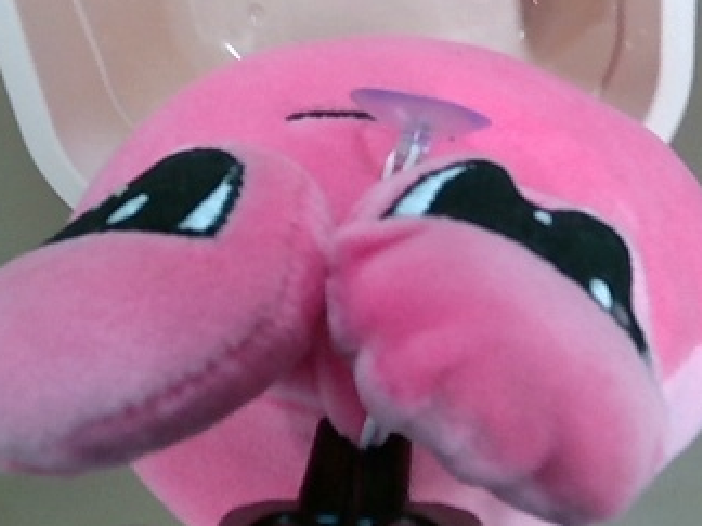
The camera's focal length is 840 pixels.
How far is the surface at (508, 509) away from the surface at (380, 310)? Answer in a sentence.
They're about 1.6 inches apart.
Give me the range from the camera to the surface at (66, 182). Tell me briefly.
Close to 12.0 inches.
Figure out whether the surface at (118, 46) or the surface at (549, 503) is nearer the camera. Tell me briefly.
Closer: the surface at (549, 503)
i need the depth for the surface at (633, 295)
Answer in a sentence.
I'd estimate 5.3 inches.
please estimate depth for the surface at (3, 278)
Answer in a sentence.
The depth is 5.6 inches.
